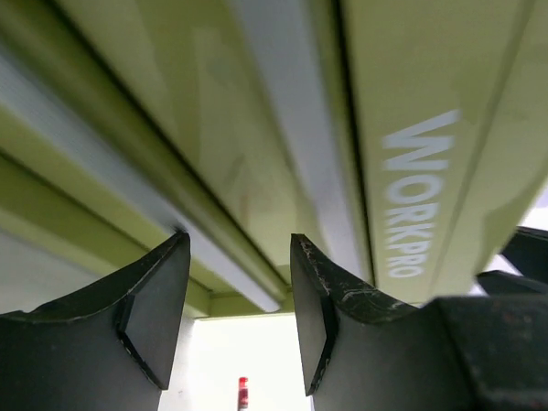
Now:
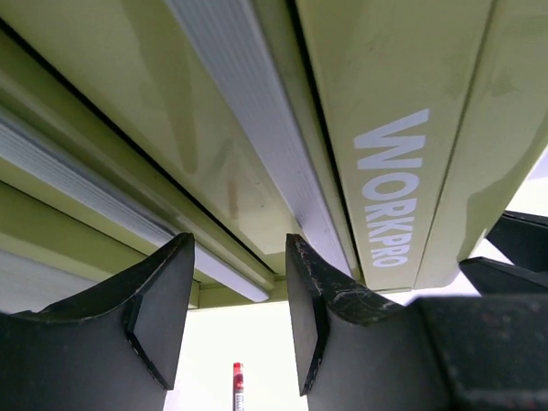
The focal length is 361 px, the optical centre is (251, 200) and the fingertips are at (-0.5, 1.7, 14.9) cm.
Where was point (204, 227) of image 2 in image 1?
[224, 231]
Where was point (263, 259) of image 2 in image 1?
[277, 269]
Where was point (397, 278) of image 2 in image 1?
[411, 290]
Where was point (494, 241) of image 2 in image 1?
[509, 256]
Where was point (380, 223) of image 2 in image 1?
[399, 229]
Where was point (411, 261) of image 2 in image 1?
[426, 272]
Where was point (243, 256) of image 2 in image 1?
[259, 265]
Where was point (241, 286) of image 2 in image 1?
[254, 294]
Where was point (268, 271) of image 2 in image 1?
[281, 282]
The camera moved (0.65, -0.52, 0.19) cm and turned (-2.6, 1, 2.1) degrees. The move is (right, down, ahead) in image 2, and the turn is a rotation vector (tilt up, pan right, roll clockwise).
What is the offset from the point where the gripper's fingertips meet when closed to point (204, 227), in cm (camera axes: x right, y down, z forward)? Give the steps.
Match in image 1: (224, 231)
Lens distortion: small
With the camera's turn undone = (224, 231) rotated by (2.6, -1, -2.1) degrees = (219, 216)
Disparity in x = 219 - 204 = 15 px
Pixels from centre = 219 - 251 = -32 px
Depth = (focal length * move right - pixels from centre * move ahead) / disparity = (361 * 0.65 - (-32) * 0.19) / 15 = (234.65 - (-6.08)) / 15 = 240.73 / 15 = 16.0 cm
Right of the camera = (x - centre x) * depth / focal length = (204 - 251) * 16.0 / 361 = -2.1 cm
Down from the camera = (y - centre y) * depth / focal length = (227 - 200) * 16.0 / 361 = 1.2 cm
Offset = (right, down, depth) - fingertips = (-2.1, 1.2, 16.0) - (-0.5, 1.7, 14.9) = (-1.6, -0.5, 1.1) cm
Between the fingers? maybe
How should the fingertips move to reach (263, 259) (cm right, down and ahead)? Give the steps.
Match in image 1: (277, 269)
Lens distortion: small, but the shift is too small to rely on once the turn is undone
Depth by eye ≈ 23.2 cm
Right of the camera = (x - centre x) * depth / focal length = (263 - 251) * 23.2 / 361 = 0.8 cm
Down from the camera = (y - centre y) * depth / focal length = (259 - 200) * 23.2 / 361 = 3.8 cm
Offset = (right, down, depth) - fingertips = (0.8, 3.8, 23.2) - (-0.5, 1.7, 14.9) = (1.3, 2.1, 8.3) cm
Between the fingers? no
